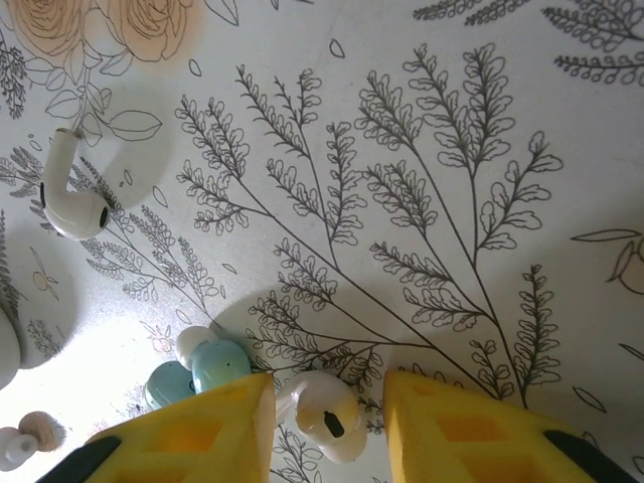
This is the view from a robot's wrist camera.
Please say whether the teal earbud seen at (206, 367) appears left or right of the loose white earbud seen at (324, 415) in the photo.
Answer:
Left
Would moving the gripper ahead by 0.88 inches carry its fingertips past the teal earbud seen at (206, 367)? True or false?
Answer:
True
